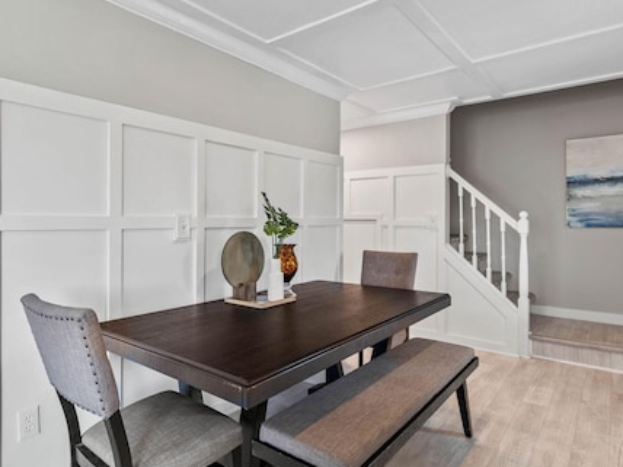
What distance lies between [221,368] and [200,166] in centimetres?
144

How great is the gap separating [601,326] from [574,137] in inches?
75.1

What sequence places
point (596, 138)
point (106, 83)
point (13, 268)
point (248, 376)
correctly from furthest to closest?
point (596, 138)
point (106, 83)
point (13, 268)
point (248, 376)

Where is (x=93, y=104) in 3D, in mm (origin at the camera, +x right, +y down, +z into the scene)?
(-1030, -612, 1902)

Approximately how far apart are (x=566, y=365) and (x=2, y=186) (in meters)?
4.23

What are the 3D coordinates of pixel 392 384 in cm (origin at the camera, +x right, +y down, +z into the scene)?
(35, 67, 191)

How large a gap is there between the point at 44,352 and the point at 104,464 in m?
0.42

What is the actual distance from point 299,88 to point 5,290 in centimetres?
245

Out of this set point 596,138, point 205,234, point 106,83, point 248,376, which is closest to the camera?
point 248,376

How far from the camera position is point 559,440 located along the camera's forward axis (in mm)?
2517

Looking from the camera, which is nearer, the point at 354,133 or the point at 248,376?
the point at 248,376

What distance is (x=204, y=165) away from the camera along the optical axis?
2.45 meters

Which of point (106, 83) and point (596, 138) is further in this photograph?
point (596, 138)

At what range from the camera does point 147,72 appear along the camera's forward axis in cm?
218

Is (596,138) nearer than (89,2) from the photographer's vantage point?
No

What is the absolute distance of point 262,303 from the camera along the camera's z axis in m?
2.21

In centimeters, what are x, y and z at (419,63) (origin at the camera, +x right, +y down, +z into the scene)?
(80, -129, 324)

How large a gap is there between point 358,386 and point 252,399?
804 mm

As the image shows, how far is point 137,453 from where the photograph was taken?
1.35 m

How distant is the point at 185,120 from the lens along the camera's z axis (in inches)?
92.9

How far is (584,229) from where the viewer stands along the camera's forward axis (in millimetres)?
4508

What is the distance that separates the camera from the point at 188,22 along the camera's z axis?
233 cm

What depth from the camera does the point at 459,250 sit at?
14.6ft
